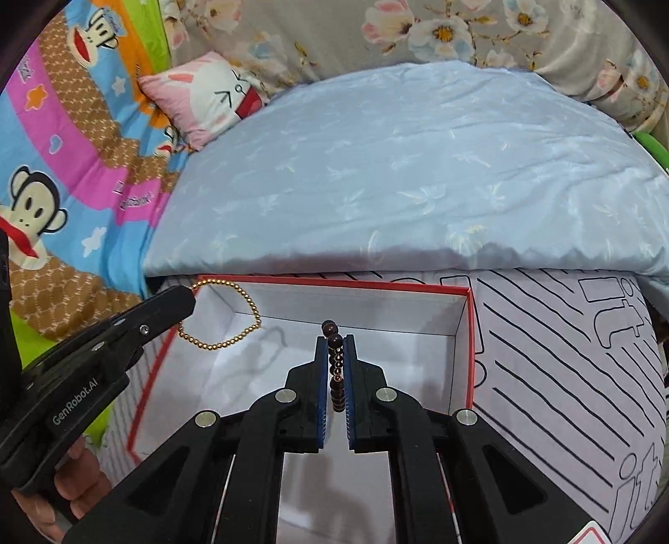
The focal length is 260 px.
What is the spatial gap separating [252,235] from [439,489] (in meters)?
0.286

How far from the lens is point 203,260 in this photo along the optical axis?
287 mm

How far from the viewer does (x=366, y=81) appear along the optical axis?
24.25 inches

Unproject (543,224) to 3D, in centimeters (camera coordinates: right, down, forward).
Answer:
(20.4, -5.6, 19.0)

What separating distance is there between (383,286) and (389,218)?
9.9cm

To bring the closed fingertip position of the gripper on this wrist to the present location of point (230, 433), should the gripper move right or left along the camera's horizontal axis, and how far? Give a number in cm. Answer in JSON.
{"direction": "left", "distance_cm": 3.2}

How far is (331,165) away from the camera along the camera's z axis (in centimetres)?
33.3

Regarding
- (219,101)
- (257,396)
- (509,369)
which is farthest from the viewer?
(219,101)

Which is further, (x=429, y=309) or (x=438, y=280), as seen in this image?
(x=438, y=280)

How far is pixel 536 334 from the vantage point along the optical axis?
16.5cm

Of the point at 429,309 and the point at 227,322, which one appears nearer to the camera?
the point at 429,309

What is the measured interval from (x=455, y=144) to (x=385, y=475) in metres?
0.387

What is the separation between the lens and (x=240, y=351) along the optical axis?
0.773ft

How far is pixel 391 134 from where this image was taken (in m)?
0.354

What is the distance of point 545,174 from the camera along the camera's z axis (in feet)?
0.740

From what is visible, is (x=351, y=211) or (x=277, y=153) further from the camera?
(x=277, y=153)

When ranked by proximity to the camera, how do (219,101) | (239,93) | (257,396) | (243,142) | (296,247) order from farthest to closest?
1. (239,93)
2. (219,101)
3. (243,142)
4. (296,247)
5. (257,396)

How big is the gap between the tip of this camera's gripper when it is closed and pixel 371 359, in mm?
78

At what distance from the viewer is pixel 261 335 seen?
24.1 cm

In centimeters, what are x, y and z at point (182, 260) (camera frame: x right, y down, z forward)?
(-20.4, -2.8, 30.0)

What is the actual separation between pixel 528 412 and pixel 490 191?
0.214 metres

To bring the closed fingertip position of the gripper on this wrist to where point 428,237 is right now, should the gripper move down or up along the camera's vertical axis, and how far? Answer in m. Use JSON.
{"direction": "up", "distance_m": 0.075}

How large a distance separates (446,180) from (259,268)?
0.224 m

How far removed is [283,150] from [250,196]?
13.6 centimetres

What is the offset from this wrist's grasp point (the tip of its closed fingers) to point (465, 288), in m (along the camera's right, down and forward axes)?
(0.079, -0.032, 0.016)

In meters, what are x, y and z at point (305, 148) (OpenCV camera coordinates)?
(-0.051, -0.222, 0.391)

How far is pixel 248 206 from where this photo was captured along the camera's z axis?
0.322m
